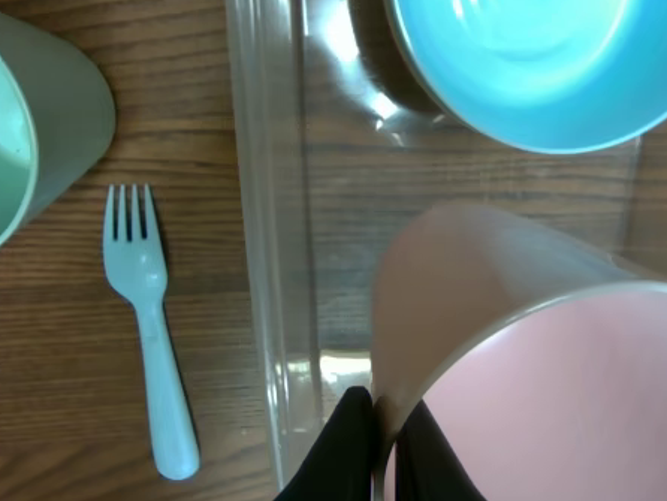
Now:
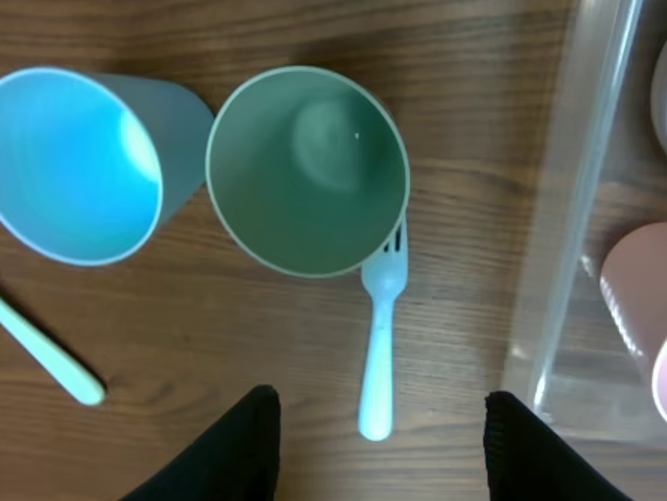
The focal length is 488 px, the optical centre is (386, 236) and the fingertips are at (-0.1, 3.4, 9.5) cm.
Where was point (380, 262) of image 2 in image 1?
[127, 257]
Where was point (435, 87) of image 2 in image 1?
[149, 29]
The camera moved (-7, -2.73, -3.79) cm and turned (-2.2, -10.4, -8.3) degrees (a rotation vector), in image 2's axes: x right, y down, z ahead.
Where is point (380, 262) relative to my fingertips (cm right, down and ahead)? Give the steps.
In image 1: (127, 257)
Lens distortion: small
Without the rotation = (127, 257) rotated by (2.2, 10.4, 8.3) degrees = (232, 209)
Disparity in x = 232 - 380 = -148 px
Pixels from centre = 232 - 386 = -154 px
Depth = (focal length × move right - pixels from centre × move ahead) / disparity = (488 × (-7) - (-154) × (-3.79)) / (-148) = (-3416 - 583.66) / (-148) = -3999.66 / (-148) = 27.0 cm
Right of the camera = (x - centre x) × depth / focal length = (380 - 386) × 27.0 / 488 = -0.3 cm
Down from the camera = (y - centre y) × depth / focal length = (262 - 236) × 27.0 / 488 = 1.4 cm
From the fingertips = (right, down, depth) - fingertips = (-0.3, 1.4, 27.0) - (-0.1, 3.4, 9.5) = (-0.2, -2.0, 17.5) cm
If I closed now, would that point be between the fingertips? no
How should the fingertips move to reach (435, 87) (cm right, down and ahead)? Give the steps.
In image 1: (149, 29)
Lens distortion: small
Without the rotation = (149, 29) rotated by (2.2, 10.4, 8.3) degrees = (279, -4)
Disparity in x = 279 - 435 = -156 px
Pixels from centre = 279 - 386 = -107 px
Depth = (focal length × move right - pixels from centre × move ahead) / disparity = (488 × (-7) - (-107) × (-3.79)) / (-156) = (-3416 - 405.53) / (-156) = -3821.53 / (-156) = 24.5 cm
Right of the camera = (x - centre x) × depth / focal length = (435 - 386) × 24.5 / 488 = 2.5 cm
Down from the camera = (y - centre y) × depth / focal length = (87 - 236) × 24.5 / 488 = -7.5 cm
From the fingertips = (right, down, depth) - fingertips = (2.5, -7.5, 24.5) - (-0.1, 3.4, 9.5) = (2.6, -10.9, 15.0) cm
If I closed now, would that point be between the fingertips? no
